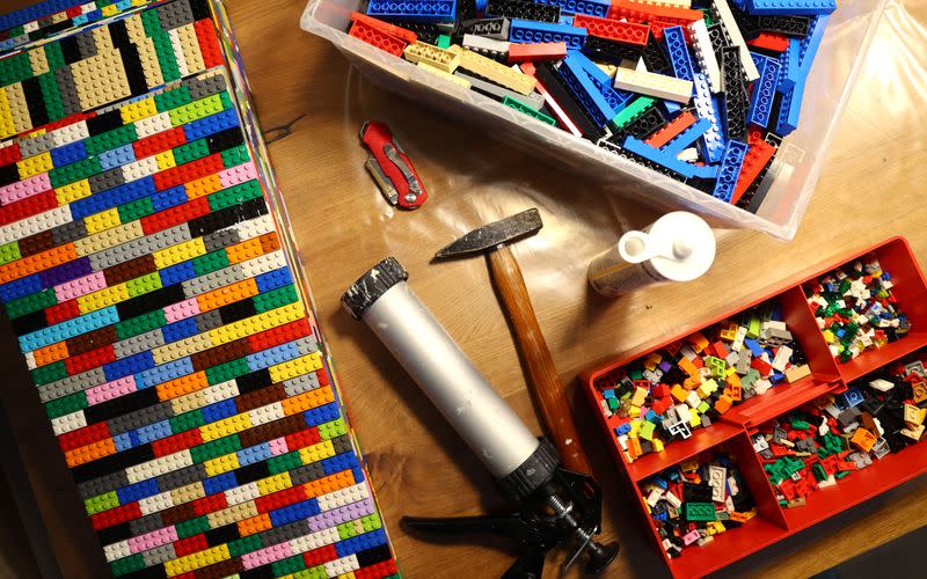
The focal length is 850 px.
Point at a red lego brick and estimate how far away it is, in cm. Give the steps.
Location: (613, 29)
Edge pixels: (573, 20), (648, 36)
Size in pixels = sqrt((648 - 573)^2 + (36 - 20)^2) = 77 px
Real size ≈ 5.8 cm
Distance from the camera = focal length * real size / size in pixels = 850 * 5.8 / 77 = 64.0 cm
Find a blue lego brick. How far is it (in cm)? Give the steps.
Location: (68, 329)
Edge pixels: (20, 345), (118, 313)
Size in pixels = sqrt((118 - 20)^2 + (345 - 313)^2) = 103 px
Real size ≈ 7.2 cm
Distance from the camera = focal length * real size / size in pixels = 850 * 7.2 / 103 = 59.4 cm
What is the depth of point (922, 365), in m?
0.645
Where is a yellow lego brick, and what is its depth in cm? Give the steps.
Location: (256, 323)
Edge pixels: (210, 338), (301, 308)
Size in pixels = sqrt((301 - 210)^2 + (338 - 308)^2) = 96 px
Real size ≈ 6.7 cm
Distance from the camera = focal length * real size / size in pixels = 850 * 6.7 / 96 = 59.3 cm
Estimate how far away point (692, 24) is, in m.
0.650
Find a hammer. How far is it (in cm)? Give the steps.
Location: (525, 324)
Edge pixels: (490, 225), (578, 470)
Size in pixels = sqrt((578 - 490)^2 + (470 - 225)^2) = 260 px
Real size ≈ 19.8 cm
Distance from the camera = focal length * real size / size in pixels = 850 * 19.8 / 260 = 64.7 cm
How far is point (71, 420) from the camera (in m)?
0.601
